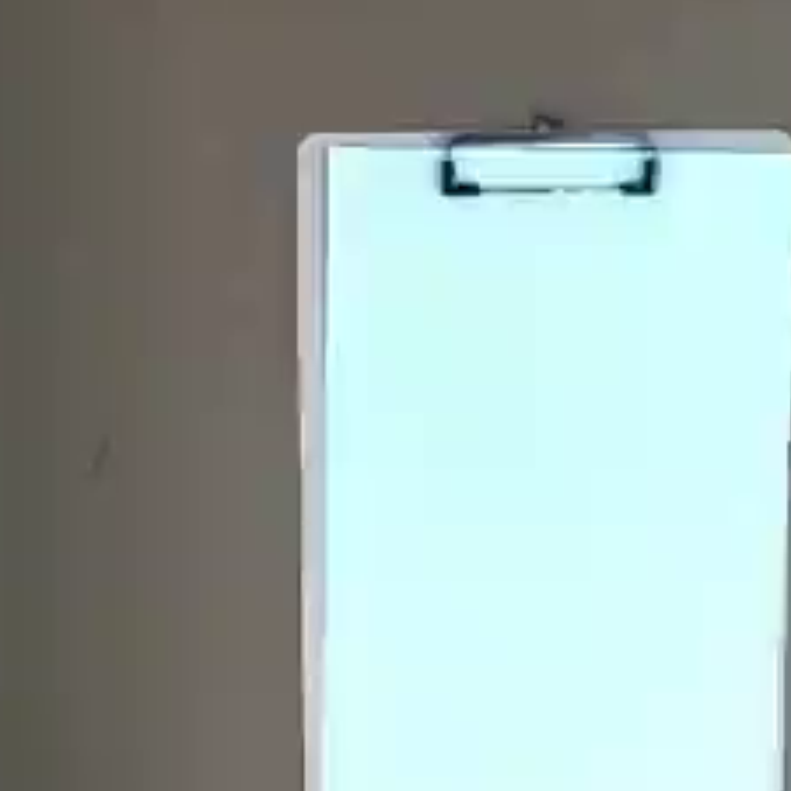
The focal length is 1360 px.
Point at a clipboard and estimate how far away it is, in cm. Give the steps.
Position in the image: (554, 470)
Edge pixels: (302, 474), (789, 474)
Size in the image = 789 − 302 = 487 px
True size ≈ 22.1 cm
Depth = focal length × true size ÷ size in the image = 1360 × 22.1 ÷ 487 = 61.7 cm
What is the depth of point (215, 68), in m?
0.591
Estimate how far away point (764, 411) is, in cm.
61.0
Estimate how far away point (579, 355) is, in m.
0.606
